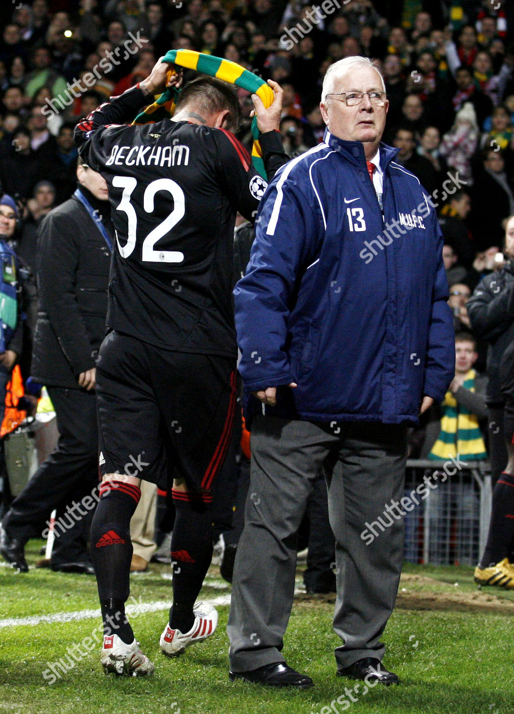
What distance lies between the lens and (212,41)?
2689cm

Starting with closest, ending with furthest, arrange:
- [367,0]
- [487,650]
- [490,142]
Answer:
[487,650]
[490,142]
[367,0]

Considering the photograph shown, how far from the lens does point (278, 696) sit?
612 cm

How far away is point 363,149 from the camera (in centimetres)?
693

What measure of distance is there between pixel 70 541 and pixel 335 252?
606cm

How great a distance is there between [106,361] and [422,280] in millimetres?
1176

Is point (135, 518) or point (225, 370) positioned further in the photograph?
point (135, 518)

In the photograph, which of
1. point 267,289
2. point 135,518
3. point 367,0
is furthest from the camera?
point 367,0

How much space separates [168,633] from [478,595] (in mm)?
4516

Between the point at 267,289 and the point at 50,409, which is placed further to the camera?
the point at 50,409

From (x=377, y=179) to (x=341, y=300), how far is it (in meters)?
0.62

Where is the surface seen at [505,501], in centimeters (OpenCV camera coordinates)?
(152, 89, 1234)

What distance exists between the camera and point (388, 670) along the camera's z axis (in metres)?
7.18

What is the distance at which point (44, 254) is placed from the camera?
1174cm

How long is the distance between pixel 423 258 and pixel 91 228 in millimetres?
5112

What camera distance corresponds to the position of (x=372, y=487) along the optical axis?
6.85 metres

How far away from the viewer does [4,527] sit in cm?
1198

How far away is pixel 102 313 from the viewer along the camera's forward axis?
1179cm

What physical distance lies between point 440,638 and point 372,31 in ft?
62.1

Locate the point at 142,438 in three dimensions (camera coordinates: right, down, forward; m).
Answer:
(-0.40, 0.29, 7.04)

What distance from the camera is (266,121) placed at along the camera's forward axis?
718 cm

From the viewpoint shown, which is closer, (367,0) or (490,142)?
(490,142)

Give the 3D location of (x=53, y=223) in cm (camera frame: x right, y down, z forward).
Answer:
(-119, -78, 1177)
